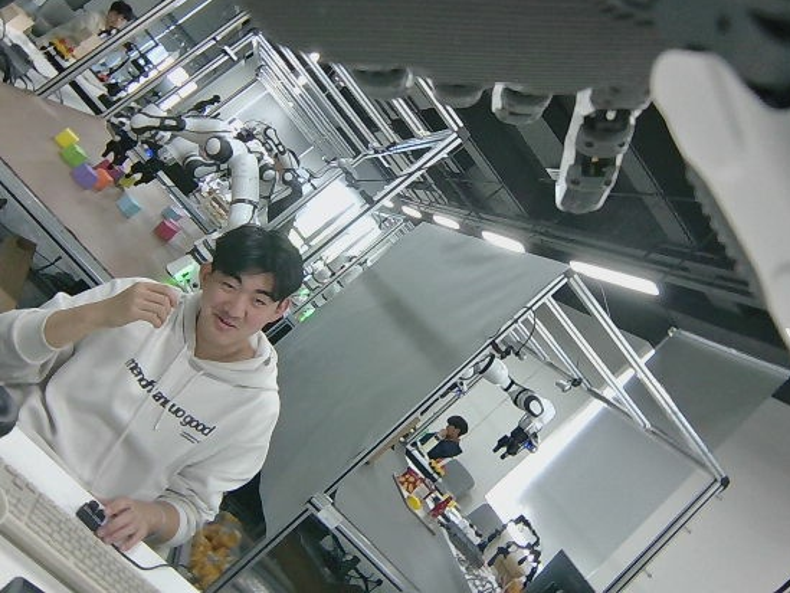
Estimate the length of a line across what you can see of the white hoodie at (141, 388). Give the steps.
Actual span: about 58.0 cm
Opposite edges: (23, 309), (259, 468)
Apparent span = sqrt((259 - 23)^2 + (468 - 309)^2) = 285 px
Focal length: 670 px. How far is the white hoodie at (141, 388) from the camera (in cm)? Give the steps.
Depth = focal length * actual span / apparent span = 670 * 58.0 / 285 = 136.4 cm
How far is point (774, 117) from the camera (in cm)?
7.1
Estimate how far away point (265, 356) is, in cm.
148.5
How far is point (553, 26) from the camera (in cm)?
8.2
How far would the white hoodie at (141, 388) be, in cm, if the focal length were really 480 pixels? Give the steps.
Depth = focal length * actual span / apparent span = 480 * 58.0 / 285 = 97.7 cm
